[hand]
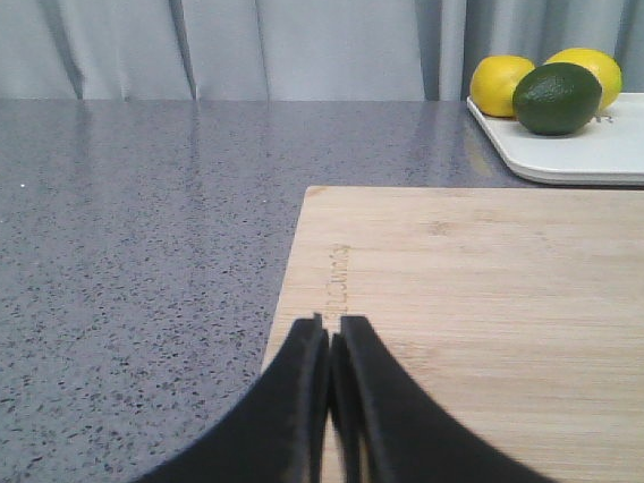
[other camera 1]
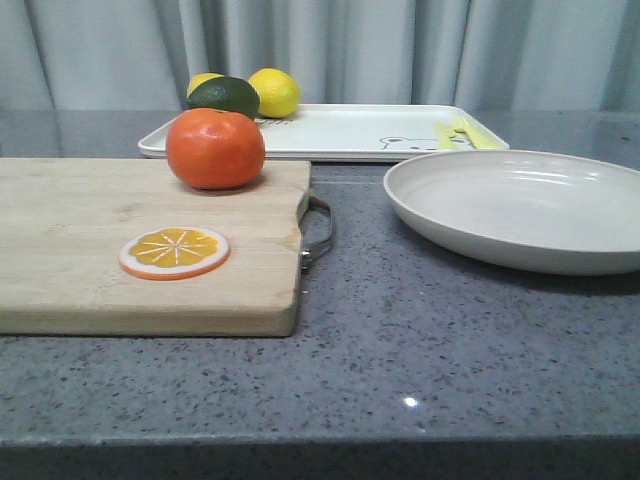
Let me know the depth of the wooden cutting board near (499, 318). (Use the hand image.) 23.6 cm
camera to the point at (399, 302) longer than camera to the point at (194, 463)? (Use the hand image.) yep
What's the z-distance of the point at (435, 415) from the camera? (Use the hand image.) 7.8 cm
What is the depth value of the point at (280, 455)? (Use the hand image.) 6.7 cm
